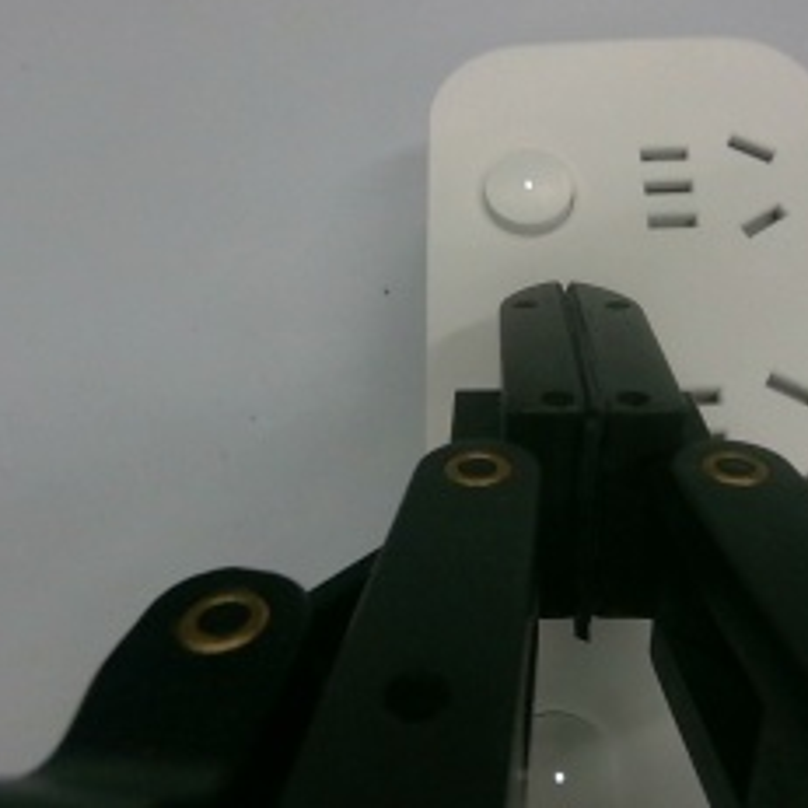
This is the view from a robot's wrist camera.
the round button at <529, 183> span across: 14 mm.
Euclidean distance the power strip at <638, 169> to the round button at <529, 183>: 19 mm.
